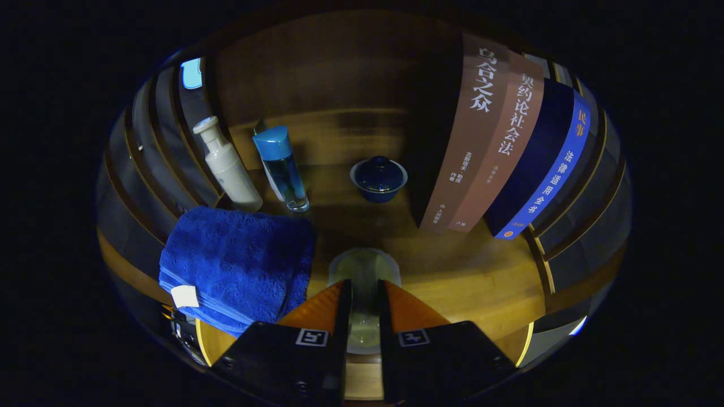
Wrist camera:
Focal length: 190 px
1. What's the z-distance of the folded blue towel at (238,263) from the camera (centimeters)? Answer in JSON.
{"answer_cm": 13.5}
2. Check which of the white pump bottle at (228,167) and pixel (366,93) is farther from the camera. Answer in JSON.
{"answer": "pixel (366,93)"}
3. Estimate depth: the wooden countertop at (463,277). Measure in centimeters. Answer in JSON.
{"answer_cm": 18.7}
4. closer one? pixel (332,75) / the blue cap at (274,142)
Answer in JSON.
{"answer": "blue cap at (274,142)"}
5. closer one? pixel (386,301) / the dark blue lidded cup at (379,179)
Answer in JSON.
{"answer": "pixel (386,301)"}
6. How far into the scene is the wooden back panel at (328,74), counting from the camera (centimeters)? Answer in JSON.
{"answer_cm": 18.3}
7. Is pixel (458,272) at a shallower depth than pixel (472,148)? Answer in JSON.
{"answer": false}
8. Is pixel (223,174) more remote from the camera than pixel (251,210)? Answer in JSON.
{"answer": false}
